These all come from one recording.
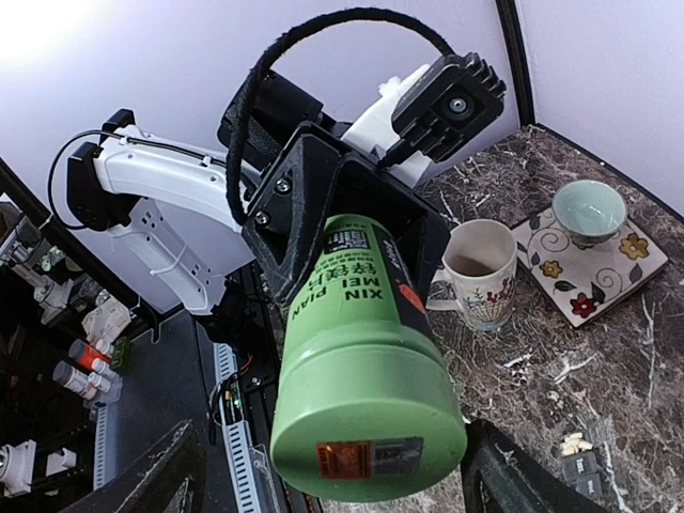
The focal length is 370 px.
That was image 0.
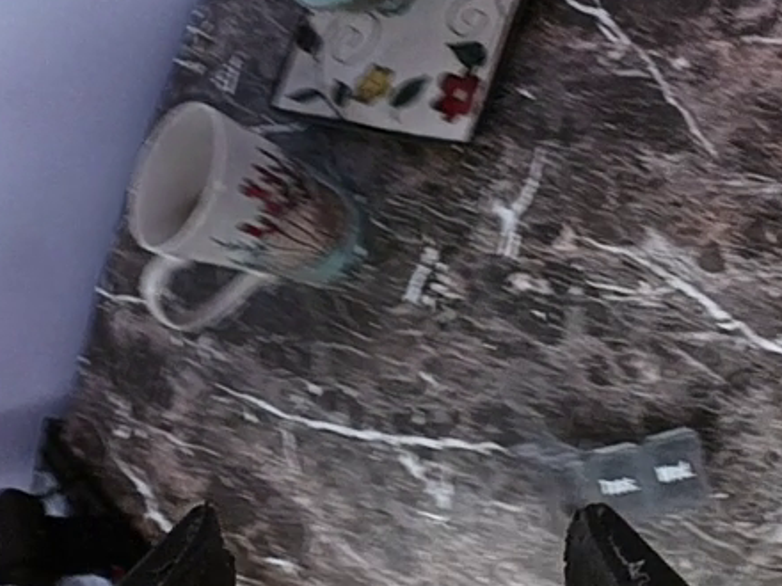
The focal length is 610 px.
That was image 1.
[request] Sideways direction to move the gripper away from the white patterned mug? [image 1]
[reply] right
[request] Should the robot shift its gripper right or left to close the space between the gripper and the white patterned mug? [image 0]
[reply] right
